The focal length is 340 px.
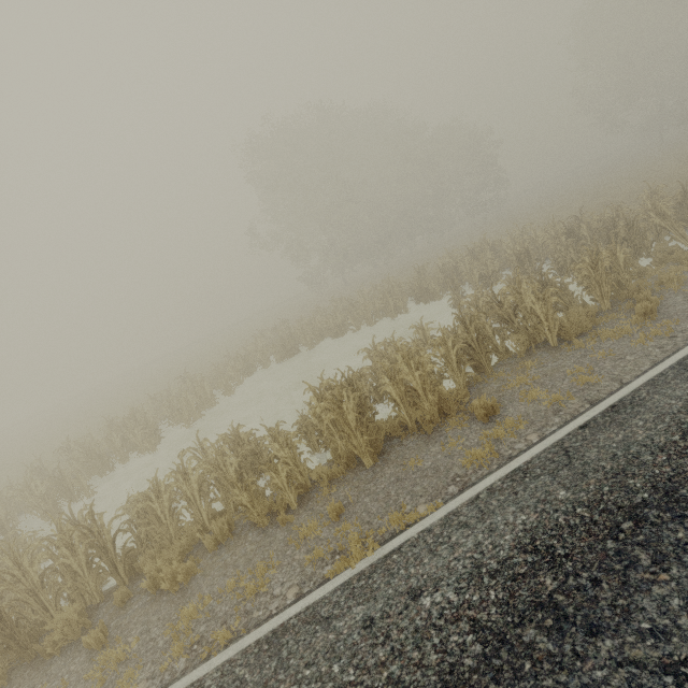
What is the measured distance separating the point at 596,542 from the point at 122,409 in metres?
28.9

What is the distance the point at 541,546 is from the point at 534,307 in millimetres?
6056

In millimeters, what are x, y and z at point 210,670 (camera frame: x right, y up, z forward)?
(-1725, -4205, 4434)

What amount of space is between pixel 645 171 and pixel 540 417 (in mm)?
30454

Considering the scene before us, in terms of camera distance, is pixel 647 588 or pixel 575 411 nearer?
pixel 647 588

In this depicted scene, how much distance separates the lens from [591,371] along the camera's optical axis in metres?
7.11

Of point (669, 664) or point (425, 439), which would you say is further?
point (425, 439)

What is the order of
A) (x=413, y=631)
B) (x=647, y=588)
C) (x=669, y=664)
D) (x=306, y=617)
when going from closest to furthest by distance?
(x=669, y=664) → (x=647, y=588) → (x=413, y=631) → (x=306, y=617)

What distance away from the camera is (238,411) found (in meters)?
17.0

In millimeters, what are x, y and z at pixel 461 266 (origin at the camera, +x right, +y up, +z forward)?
(6304, 4174, 18422)

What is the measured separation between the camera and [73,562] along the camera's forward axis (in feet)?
22.3

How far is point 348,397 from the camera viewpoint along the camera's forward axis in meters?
8.19

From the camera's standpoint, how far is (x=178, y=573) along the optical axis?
253 inches

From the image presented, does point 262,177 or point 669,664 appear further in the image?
point 262,177

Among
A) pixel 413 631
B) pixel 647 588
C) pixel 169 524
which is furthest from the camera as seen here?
pixel 169 524

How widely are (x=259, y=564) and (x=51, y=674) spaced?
3.84m

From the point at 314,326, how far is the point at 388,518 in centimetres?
1581

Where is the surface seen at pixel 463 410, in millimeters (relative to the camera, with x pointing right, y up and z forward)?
(2673, -1474, 7672)

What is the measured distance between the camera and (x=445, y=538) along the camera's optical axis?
4750mm

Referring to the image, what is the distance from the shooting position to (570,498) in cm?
449

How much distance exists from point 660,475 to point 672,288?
282 inches
